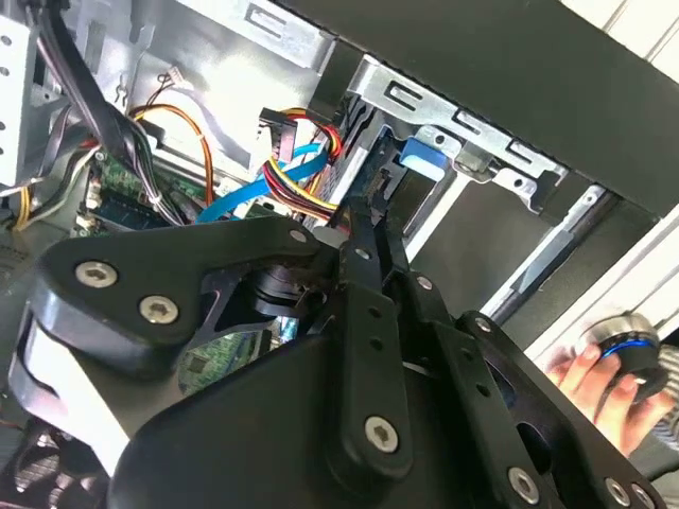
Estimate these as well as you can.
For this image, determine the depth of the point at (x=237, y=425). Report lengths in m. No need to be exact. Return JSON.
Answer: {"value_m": 0.06}
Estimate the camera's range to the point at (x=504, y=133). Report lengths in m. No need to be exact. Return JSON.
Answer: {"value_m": 0.14}
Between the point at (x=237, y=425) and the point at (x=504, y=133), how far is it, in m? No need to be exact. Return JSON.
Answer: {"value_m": 0.12}
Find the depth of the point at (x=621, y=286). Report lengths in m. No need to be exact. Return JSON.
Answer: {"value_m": 0.38}
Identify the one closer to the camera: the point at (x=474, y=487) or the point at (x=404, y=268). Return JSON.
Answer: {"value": "point at (x=474, y=487)"}
